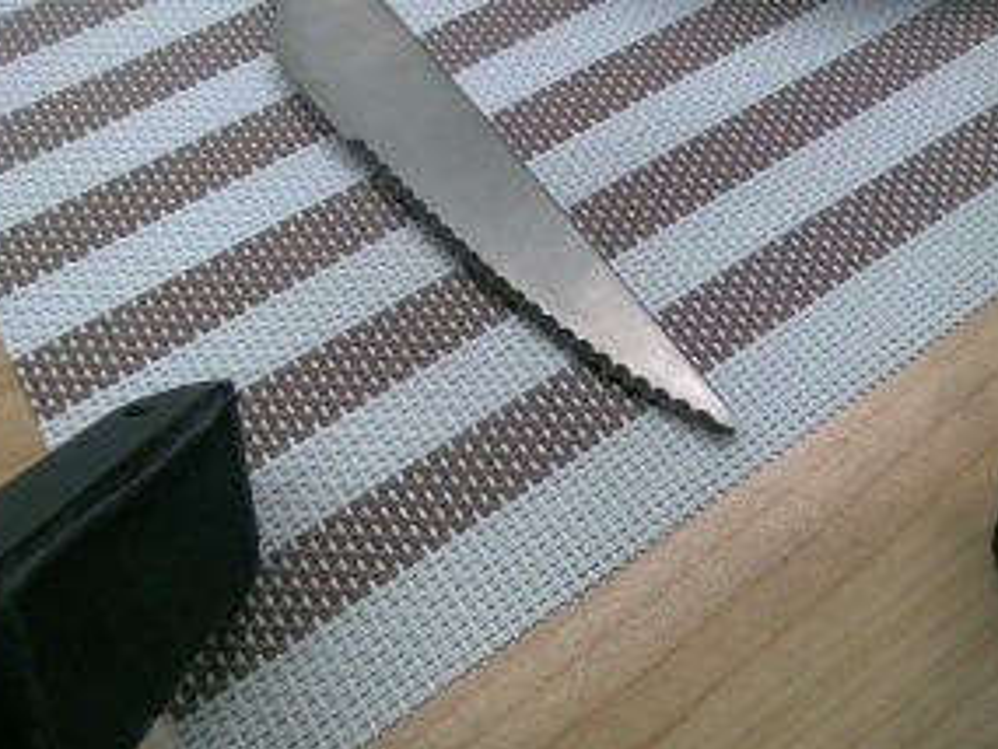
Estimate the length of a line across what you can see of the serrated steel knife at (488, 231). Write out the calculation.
True size ≈ 1.7 cm
Endpoints: (460, 256), (542, 185)
Size in pixels = √((542 − 460)² + (256 − 185)²) = 108 px
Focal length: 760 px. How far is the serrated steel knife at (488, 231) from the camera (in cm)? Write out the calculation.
Depth = focal length × true size / size in pixels = 760 × 1.7 / 108 = 12.0 cm
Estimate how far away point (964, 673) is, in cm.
9.0
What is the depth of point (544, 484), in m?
0.099
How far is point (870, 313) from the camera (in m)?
0.109
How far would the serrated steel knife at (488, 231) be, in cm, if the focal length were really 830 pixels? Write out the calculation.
Depth = focal length × true size / size in pixels = 830 × 1.7 / 108 = 13.1 cm
